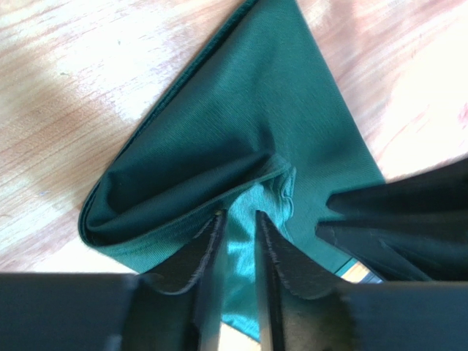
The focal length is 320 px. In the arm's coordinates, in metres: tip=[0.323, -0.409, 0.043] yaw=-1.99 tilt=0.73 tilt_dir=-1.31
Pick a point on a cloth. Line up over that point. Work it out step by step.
Cloth: at (246, 144)
Spot straight below the gripper: (218, 198)
Offset right in the image ≈ 0.024 m
Offset up in the image ≈ 0.022 m
Image right, in the arm's axes = (cos(yaw), sin(yaw)) = (cos(-1.99), sin(-1.99)) = (-0.407, -0.913)
Image up, in the arm's axes = (-sin(yaw), cos(yaw)) = (0.913, -0.407)
Move = offset right · image right + offset up · image up = 0.024 · (-0.407, -0.913) + 0.022 · (0.913, -0.407) = (0.010, -0.031) m
New position = tip + move = (0.323, -0.409) + (0.010, -0.031) = (0.333, -0.440) m
Length of the move = √(0.010² + (-0.031)²) = 0.033 m
Lined up before the move (within 0.02 m)? 0.033 ≥ 0.02, so no
